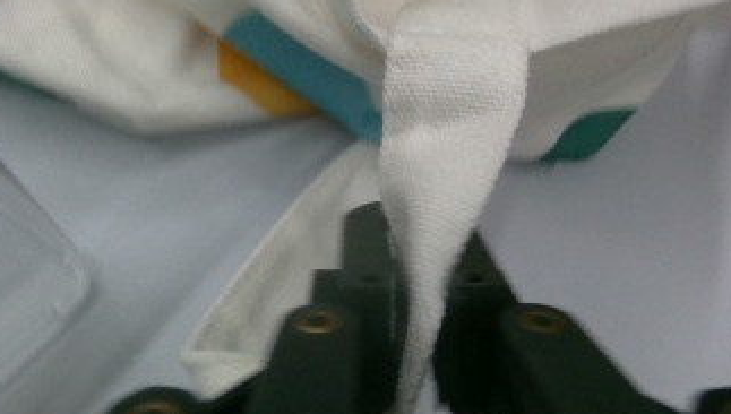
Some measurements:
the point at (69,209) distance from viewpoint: 13.0 cm
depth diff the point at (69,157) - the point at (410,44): 5.6 cm
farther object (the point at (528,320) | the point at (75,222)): the point at (75,222)
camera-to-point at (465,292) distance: 7.5 cm
